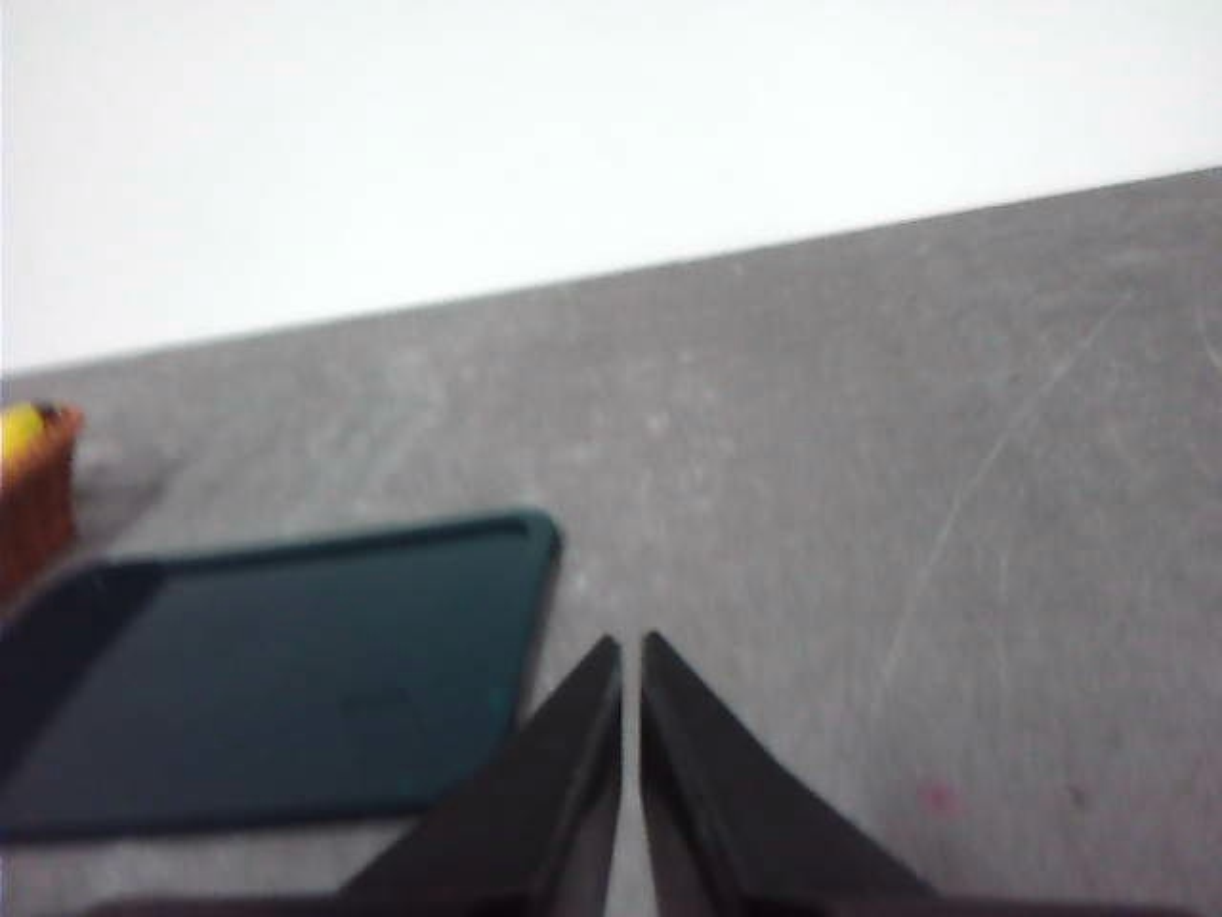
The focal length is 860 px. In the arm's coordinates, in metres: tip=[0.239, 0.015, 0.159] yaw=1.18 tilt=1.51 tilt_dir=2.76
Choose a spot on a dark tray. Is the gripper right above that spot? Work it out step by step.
Dark tray: pixel (266, 669)
Going straight down, the gripper lands: below the picture
Gap right in the picture ≈ -0.180 m
Gap up in the picture ≈ 0.188 m
Picture right, in the arm's axes = (cos(yaw), sin(yaw)) = (cos(1.18), sin(1.18)) = (0.381, 0.925)
Picture up, in the arm's axes = (-sin(yaw), cos(yaw)) = (-0.925, 0.381)
Move = gap right · picture right + gap up · picture up = -0.180 · (0.381, 0.925) + 0.188 · (-0.925, 0.381) = (-0.242, -0.095) m
Target = tip + move = (0.239, 0.015) + (-0.242, -0.095) = (-0.003, -0.080) m
Distance to move = √((-0.242)² + (-0.095)²) = 0.260 m
Lined up (within 0.02 m)? 0.260 ≥ 0.02, so no
